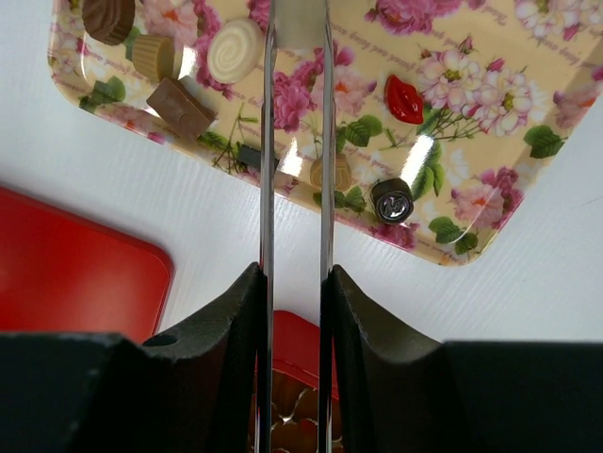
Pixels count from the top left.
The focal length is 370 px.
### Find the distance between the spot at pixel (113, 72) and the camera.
About 8.9 in.

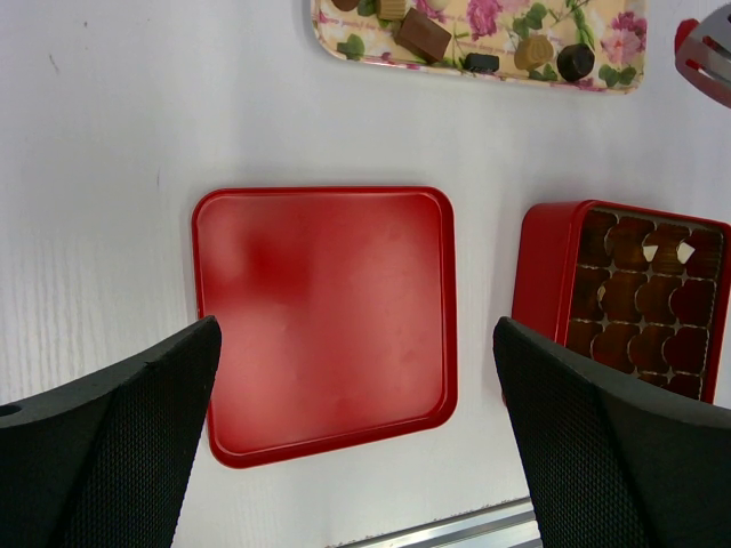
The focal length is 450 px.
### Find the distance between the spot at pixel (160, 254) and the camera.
About 11.0 in.

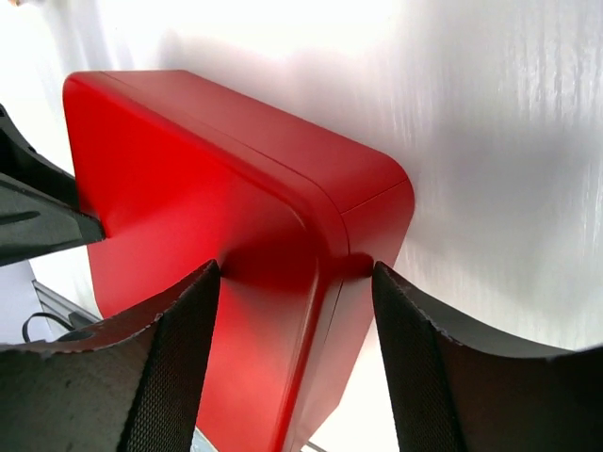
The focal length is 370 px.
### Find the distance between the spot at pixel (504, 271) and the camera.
About 5.6 in.

